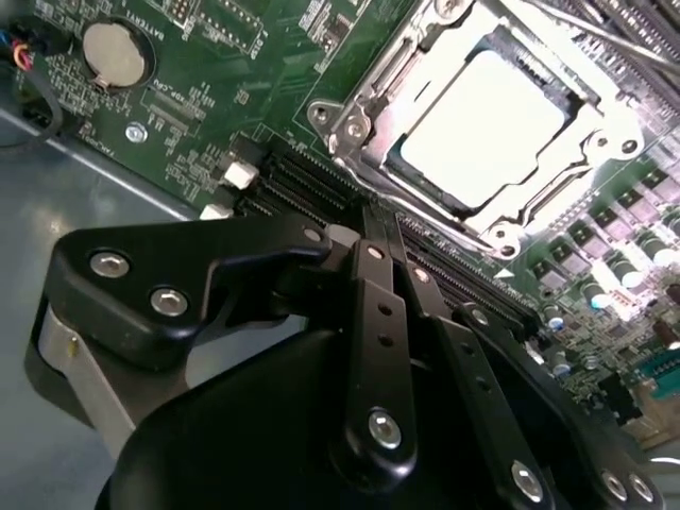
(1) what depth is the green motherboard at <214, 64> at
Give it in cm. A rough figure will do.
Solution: Roughly 14 cm.
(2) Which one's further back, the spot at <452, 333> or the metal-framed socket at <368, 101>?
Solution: The metal-framed socket at <368, 101>.
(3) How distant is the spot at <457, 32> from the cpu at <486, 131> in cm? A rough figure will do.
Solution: Roughly 3 cm.
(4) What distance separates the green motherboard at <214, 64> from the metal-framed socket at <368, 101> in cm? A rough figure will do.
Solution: Roughly 5 cm.
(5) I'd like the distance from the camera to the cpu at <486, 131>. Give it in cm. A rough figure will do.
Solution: Roughly 14 cm.
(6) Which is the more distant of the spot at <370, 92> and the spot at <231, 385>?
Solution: The spot at <370, 92>.
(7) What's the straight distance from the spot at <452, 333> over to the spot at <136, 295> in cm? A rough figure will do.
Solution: Roughly 7 cm.
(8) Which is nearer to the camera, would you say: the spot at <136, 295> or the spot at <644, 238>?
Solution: The spot at <136, 295>.
